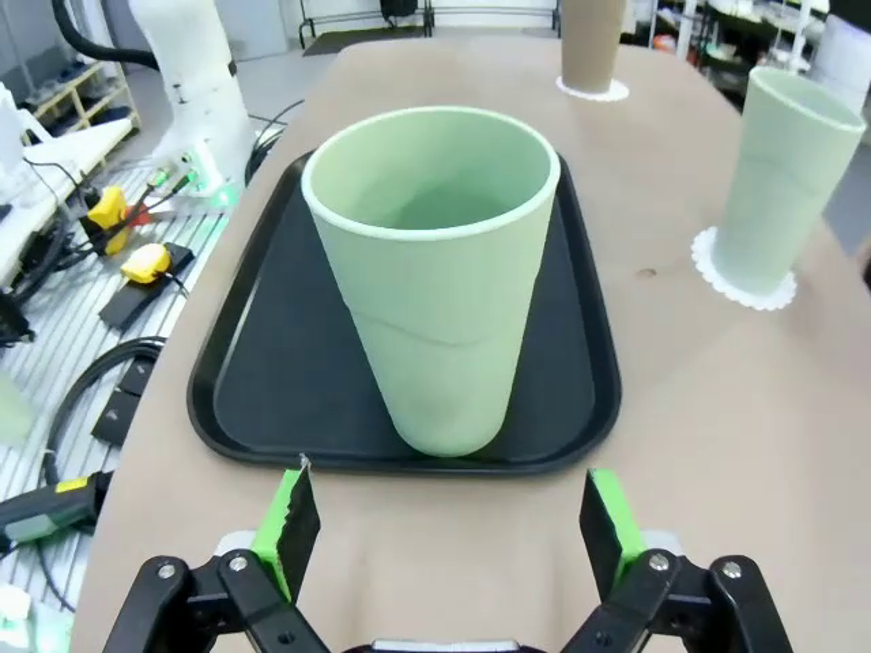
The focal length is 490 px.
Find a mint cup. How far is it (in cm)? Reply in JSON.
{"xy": [430, 197], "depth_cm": 21.3}
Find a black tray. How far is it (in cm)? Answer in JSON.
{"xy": [282, 388], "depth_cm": 29.6}
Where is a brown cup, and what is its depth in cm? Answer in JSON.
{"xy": [591, 21], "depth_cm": 47.2}
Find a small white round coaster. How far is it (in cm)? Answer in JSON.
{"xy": [702, 244], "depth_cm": 36.1}
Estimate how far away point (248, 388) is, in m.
0.296
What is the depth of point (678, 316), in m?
0.316
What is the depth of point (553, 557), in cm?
22.4
